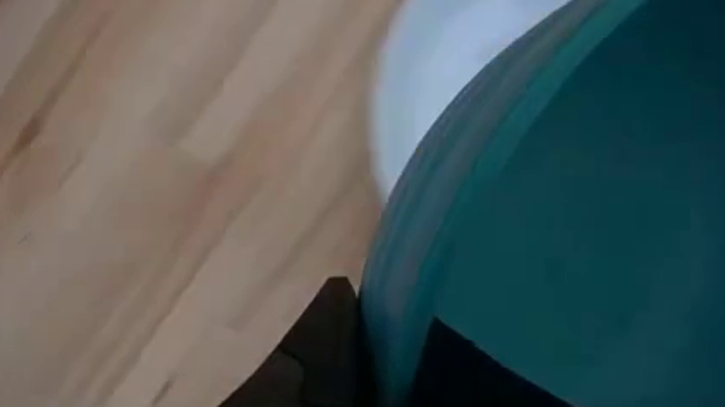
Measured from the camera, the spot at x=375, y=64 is 32.3 centimeters away.
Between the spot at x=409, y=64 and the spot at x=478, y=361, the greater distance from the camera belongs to the spot at x=409, y=64.
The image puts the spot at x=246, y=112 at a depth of 30.6 centimeters.
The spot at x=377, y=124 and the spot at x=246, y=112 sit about 7.3 centimeters from each other.
